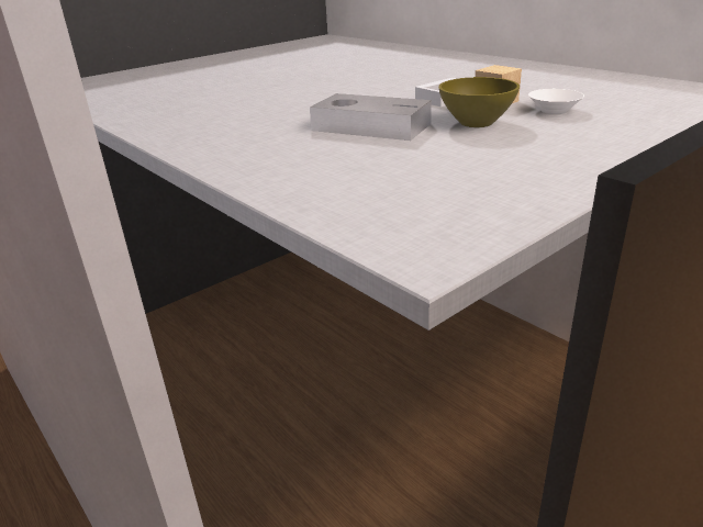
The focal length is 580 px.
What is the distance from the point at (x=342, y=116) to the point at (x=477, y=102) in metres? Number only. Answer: 0.194
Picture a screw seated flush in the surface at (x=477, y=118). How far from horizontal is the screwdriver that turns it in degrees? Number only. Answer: 39
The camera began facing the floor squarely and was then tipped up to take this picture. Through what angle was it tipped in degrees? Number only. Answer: 60
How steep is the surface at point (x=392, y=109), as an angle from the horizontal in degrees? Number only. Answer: 1
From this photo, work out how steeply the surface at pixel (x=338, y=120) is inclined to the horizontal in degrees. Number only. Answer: 90
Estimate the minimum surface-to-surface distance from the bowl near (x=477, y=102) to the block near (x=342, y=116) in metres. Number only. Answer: 0.015
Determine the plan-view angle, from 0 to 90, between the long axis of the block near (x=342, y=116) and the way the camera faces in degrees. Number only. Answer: 62
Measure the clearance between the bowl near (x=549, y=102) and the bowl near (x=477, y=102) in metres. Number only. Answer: 0.045
